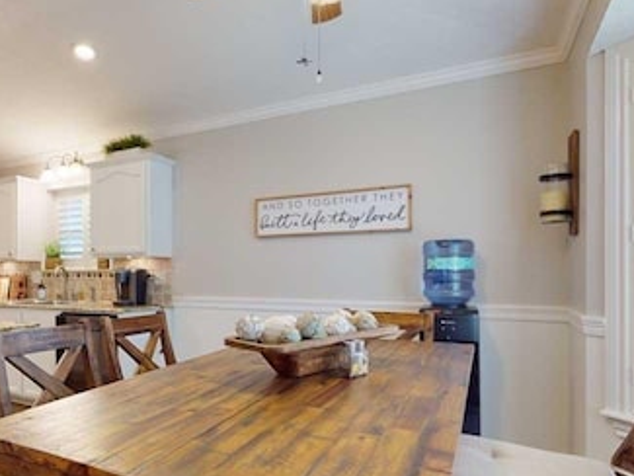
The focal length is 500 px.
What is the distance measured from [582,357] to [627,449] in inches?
46.6

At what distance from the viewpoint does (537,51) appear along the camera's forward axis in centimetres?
323

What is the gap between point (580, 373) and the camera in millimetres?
2809

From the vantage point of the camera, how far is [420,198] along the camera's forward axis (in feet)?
11.3

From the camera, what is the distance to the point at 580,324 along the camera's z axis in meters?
2.80

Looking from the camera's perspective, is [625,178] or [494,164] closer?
[625,178]

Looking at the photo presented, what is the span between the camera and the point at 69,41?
3.00 m

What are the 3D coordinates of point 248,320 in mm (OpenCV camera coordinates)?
(-215, 251, 1497)

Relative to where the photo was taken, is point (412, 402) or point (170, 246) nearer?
point (412, 402)

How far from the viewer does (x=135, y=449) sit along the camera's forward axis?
0.82 metres

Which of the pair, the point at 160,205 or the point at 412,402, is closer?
the point at 412,402

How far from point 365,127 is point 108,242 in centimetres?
219

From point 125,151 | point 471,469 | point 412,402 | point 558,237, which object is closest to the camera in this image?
point 412,402

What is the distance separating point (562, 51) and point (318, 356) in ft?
8.13

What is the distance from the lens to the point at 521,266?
10.6ft

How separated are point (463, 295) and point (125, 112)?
9.09 feet

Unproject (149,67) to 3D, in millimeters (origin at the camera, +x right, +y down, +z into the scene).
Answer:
(-1149, -1152, 3315)

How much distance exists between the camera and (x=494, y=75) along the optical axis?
3340 mm

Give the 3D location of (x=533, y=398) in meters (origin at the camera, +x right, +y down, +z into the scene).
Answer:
(1.16, 0.92, 3.15)

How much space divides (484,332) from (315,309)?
3.43ft

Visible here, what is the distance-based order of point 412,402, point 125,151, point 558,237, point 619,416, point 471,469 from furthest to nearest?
point 125,151
point 558,237
point 619,416
point 471,469
point 412,402

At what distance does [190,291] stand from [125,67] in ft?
5.74

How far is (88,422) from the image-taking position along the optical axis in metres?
0.95
